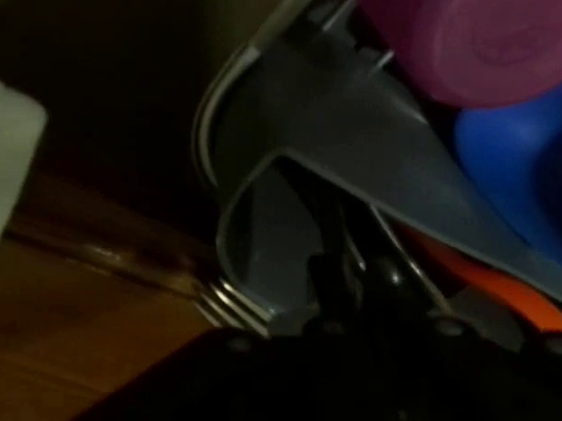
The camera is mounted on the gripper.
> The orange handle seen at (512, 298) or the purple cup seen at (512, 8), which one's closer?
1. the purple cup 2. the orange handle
1.
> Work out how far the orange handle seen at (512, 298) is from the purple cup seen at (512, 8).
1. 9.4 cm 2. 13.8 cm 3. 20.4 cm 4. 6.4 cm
1.
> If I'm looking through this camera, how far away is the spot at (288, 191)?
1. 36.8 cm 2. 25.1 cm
2.
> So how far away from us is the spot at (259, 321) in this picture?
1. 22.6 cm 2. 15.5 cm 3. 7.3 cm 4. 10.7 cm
1.
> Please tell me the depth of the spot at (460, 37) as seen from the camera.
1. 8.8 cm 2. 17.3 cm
2.
